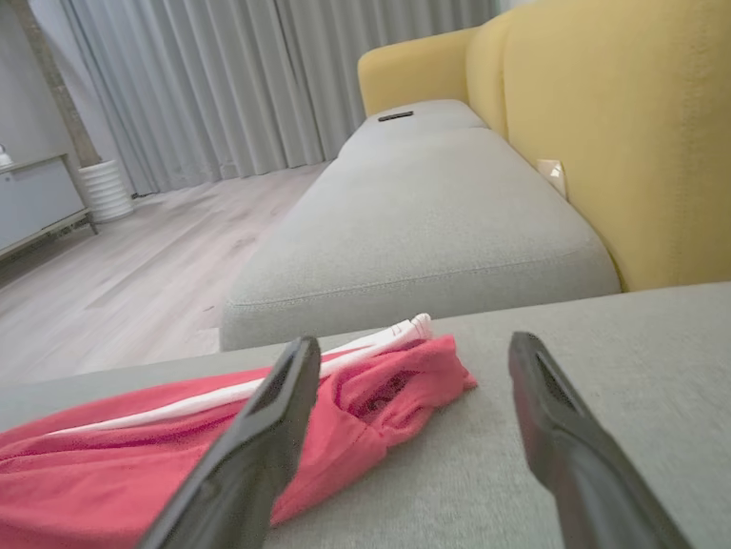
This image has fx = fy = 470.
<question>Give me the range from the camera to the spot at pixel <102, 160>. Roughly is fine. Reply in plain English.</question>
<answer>It's about 11 feet away.</answer>
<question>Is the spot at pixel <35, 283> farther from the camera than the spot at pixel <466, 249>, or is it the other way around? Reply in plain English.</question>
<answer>The spot at pixel <35, 283> sits farther back.</answer>
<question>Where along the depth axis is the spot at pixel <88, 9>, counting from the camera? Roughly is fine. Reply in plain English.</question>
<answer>The spot at pixel <88, 9> sits about 12 feet away.</answer>
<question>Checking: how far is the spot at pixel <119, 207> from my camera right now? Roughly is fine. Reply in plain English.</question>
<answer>I'd estimate 11 feet.</answer>
